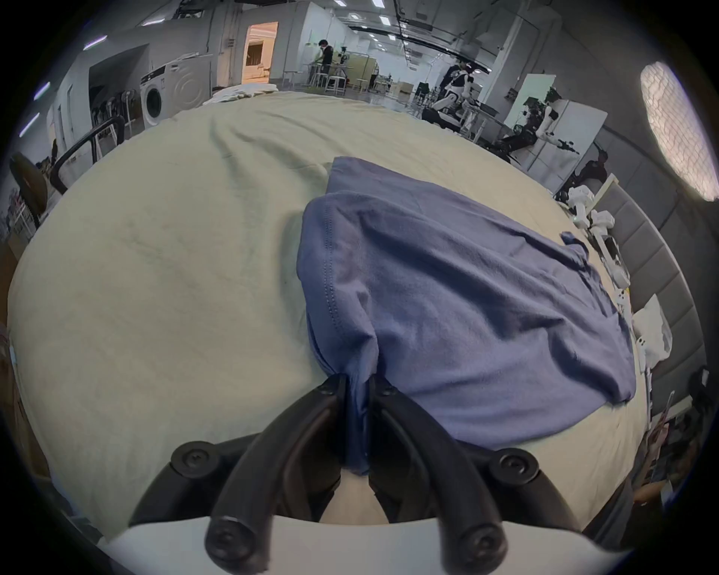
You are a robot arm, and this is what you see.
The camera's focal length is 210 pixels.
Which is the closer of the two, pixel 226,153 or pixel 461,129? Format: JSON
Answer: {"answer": "pixel 226,153"}
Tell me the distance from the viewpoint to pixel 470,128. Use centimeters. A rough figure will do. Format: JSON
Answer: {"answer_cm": 283}
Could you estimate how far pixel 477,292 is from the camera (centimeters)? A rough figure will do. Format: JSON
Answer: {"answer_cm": 15}
